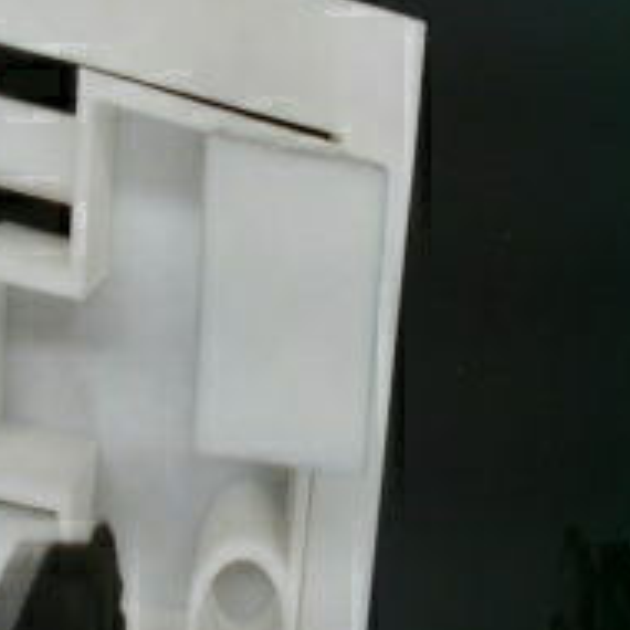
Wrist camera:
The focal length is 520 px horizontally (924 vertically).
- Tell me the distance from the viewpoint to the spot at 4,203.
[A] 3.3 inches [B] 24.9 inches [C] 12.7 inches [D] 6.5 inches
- [D] 6.5 inches
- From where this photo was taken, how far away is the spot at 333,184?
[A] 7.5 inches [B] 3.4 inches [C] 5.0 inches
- [B] 3.4 inches
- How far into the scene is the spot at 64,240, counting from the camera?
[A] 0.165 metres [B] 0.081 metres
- [A] 0.165 metres
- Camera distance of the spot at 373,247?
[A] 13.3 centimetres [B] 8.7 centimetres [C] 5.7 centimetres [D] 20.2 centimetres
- [B] 8.7 centimetres
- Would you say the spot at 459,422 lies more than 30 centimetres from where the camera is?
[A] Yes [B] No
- [B] No
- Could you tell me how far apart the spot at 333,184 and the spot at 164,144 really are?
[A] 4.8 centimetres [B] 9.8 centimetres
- [B] 9.8 centimetres
